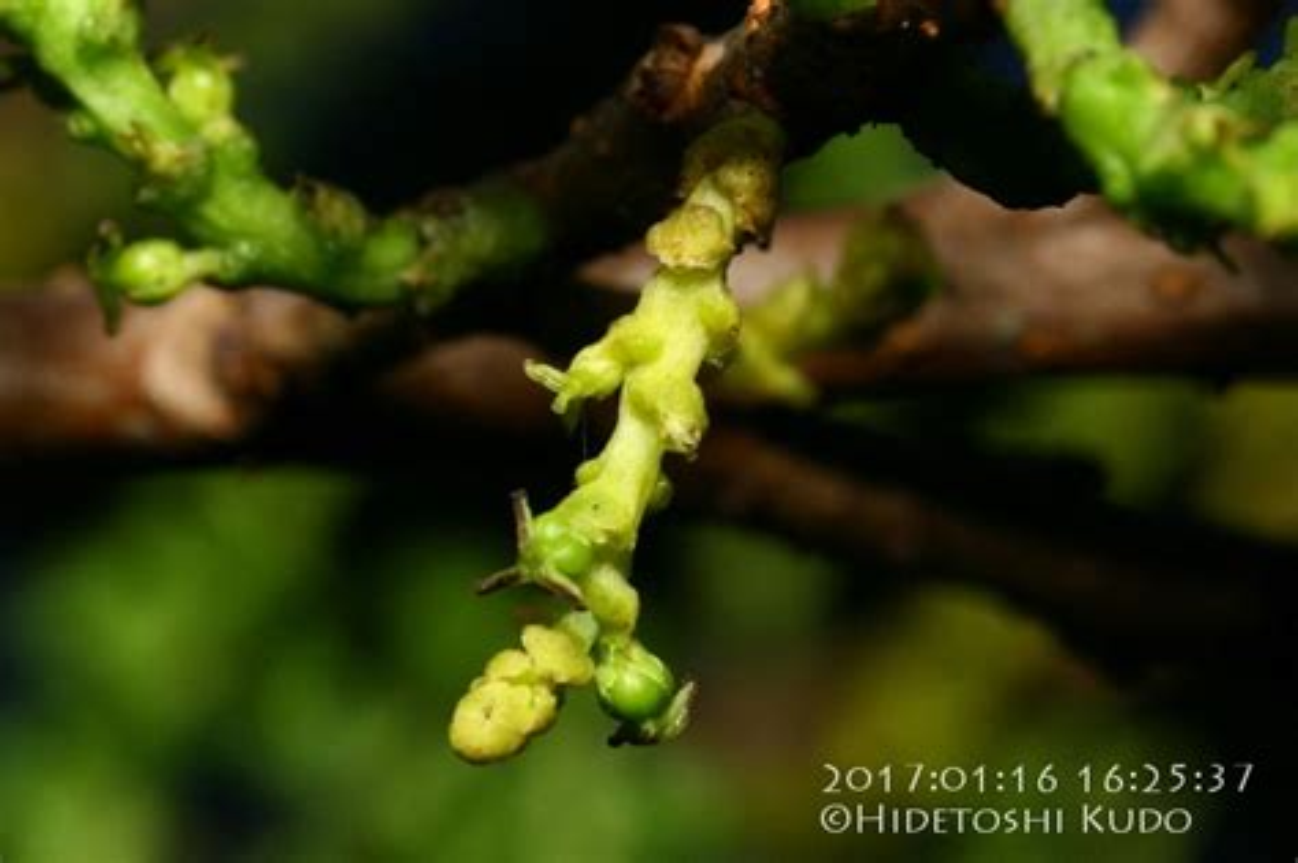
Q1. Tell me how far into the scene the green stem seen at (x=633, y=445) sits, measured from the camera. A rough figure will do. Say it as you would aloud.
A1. one hundred twenty-seven millimetres

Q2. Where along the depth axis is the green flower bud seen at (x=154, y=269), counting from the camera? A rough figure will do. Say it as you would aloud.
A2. one hundred fifty-three millimetres

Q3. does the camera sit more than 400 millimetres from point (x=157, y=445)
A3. no

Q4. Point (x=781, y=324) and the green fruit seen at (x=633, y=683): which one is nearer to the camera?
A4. the green fruit seen at (x=633, y=683)

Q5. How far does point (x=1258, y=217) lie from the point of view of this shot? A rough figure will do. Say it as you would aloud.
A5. one hundred eleven millimetres

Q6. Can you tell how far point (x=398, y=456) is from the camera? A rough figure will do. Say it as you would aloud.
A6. two hundred ten millimetres

